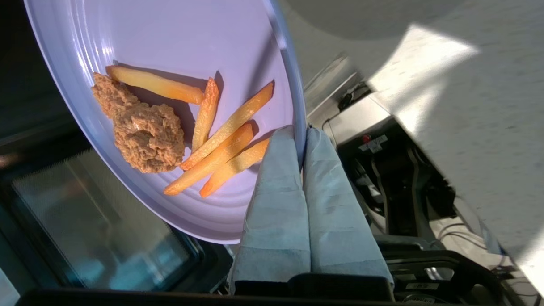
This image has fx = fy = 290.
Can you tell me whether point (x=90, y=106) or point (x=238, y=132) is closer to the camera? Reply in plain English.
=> Closer: point (x=238, y=132)
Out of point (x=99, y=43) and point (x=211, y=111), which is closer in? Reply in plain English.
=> Looks like point (x=211, y=111).
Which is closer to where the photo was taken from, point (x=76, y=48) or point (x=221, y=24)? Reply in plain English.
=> Point (x=221, y=24) is the nearer one.
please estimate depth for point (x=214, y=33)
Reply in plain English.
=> About 14.5 centimetres.
